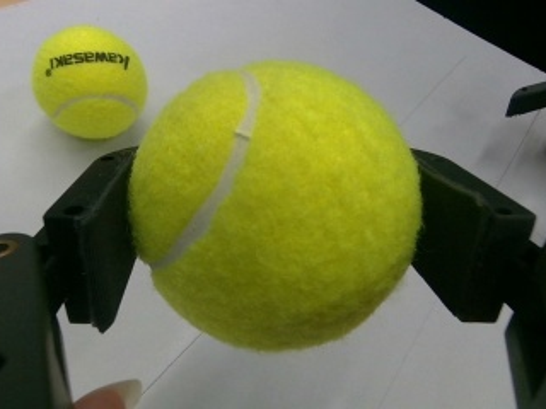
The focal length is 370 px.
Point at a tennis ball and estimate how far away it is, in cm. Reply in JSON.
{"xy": [275, 200], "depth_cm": 5.6}
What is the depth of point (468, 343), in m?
0.224
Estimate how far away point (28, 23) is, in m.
0.300
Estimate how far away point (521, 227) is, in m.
0.072
